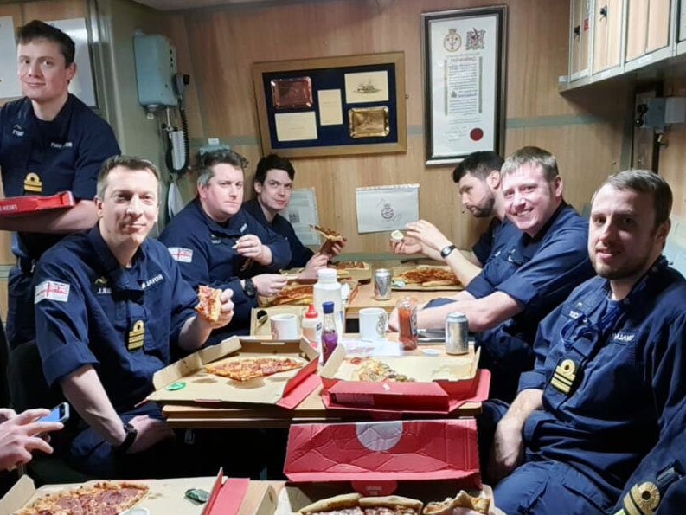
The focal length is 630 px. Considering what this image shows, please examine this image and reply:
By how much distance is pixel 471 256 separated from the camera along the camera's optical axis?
3988 millimetres

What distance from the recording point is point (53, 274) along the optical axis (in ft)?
6.97

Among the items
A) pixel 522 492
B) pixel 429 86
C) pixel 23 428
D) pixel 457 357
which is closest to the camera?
pixel 23 428

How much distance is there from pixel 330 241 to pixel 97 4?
182 centimetres

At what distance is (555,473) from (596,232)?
0.76 meters

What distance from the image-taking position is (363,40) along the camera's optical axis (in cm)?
403

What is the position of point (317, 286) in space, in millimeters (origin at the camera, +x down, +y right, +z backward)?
(120, -110, -2633)

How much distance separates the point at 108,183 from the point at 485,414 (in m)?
1.62

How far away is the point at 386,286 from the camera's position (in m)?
3.15

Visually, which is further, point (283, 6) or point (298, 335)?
point (283, 6)

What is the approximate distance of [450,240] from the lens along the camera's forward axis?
4251 millimetres

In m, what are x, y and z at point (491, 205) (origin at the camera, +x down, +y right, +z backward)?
(-0.31, 0.87, -3.76)

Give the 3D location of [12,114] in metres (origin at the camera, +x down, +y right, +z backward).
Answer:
(-0.66, -1.52, -2.82)

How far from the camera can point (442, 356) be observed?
7.38 ft

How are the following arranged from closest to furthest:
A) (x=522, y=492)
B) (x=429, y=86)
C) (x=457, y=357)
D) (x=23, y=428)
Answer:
(x=23, y=428), (x=522, y=492), (x=457, y=357), (x=429, y=86)

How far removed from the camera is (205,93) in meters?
4.19

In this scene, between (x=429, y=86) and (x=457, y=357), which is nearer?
(x=457, y=357)

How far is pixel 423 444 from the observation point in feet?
5.32

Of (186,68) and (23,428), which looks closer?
(23,428)

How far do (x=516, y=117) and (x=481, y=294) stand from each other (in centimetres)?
153

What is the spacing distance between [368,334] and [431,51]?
2222mm

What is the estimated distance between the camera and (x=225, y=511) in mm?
1440

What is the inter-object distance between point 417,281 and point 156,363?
161cm
